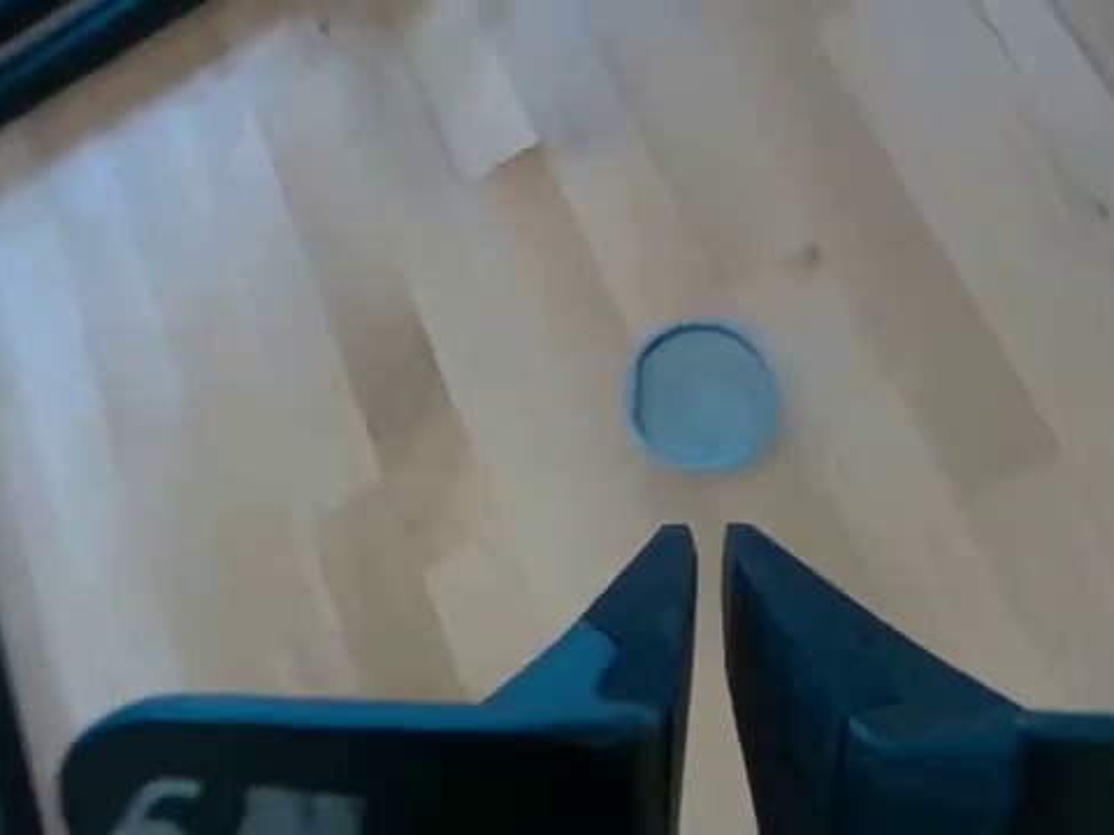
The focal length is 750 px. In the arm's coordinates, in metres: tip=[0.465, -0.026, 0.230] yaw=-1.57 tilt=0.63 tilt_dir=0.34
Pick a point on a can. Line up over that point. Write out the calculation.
Can: pixel (702, 397)
Going straight down, the gripper lands at: (782, 591)
Error right in the image ~ -0.032 m
Error up in the image ~ 0.086 m
Image right, in the arm's axes = (cos(yaw), sin(yaw)) = (cos(-1.57), sin(-1.57)) = (0.001, -1.000)
Image up, in the arm's axes = (-sin(yaw), cos(yaw)) = (1.000, 0.001)
Move = error right * image right + error up * image up = -0.032 * (0.001, -1.000) + 0.086 * (1.000, 0.001) = (0.086, 0.032) m
New position = tip + move = (0.465, -0.026) + (0.086, 0.032) = (0.551, 0.006) m
Distance to move = sqrt(0.086**2 + 0.032**2) = 0.092 m
Already lined up (within 0.02 m)? 0.092 >= 0.02, so no
